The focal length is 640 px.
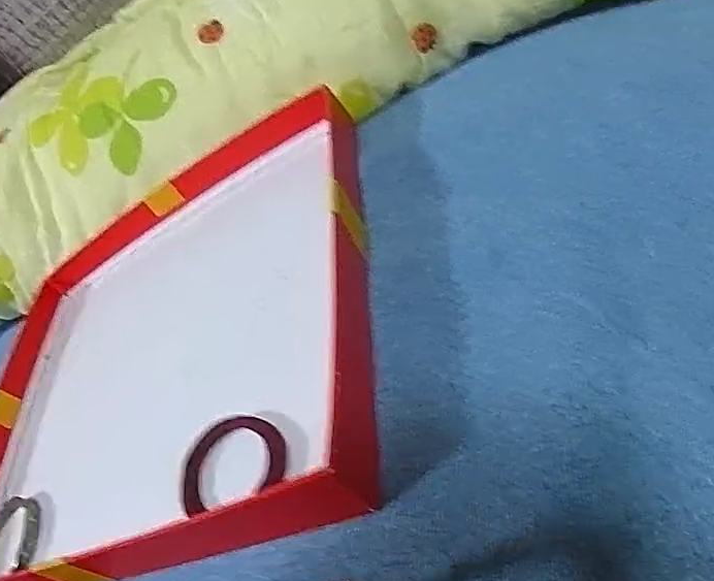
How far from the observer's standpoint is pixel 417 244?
0.276 m

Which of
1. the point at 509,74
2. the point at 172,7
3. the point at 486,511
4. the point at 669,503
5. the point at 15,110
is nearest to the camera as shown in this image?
the point at 669,503

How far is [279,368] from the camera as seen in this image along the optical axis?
0.848 ft

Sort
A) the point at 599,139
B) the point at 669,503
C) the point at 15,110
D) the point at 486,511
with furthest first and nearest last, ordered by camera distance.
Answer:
the point at 15,110
the point at 599,139
the point at 486,511
the point at 669,503

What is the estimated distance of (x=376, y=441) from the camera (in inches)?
8.20

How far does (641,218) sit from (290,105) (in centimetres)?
22.5

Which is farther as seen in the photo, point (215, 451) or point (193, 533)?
point (215, 451)

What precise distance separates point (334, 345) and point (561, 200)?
0.114m

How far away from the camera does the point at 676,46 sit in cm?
29.1

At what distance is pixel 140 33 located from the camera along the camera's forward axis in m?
0.439

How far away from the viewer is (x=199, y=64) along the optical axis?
404 millimetres

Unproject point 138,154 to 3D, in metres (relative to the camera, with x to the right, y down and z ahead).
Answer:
(-0.150, -0.104, 0.431)

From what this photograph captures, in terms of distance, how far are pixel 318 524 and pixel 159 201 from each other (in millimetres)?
289

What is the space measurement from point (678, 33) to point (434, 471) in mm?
278

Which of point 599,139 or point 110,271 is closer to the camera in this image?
point 599,139

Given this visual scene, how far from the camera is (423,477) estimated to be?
19.1cm

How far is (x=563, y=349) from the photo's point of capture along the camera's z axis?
0.653 ft

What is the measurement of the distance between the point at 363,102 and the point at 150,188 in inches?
6.40

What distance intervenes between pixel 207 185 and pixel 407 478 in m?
0.276

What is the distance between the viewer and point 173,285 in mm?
363

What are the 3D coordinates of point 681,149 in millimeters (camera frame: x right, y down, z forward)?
(134, -67, 238)

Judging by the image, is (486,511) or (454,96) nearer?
(486,511)

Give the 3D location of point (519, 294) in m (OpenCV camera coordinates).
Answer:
(0.058, 0.000, 0.225)
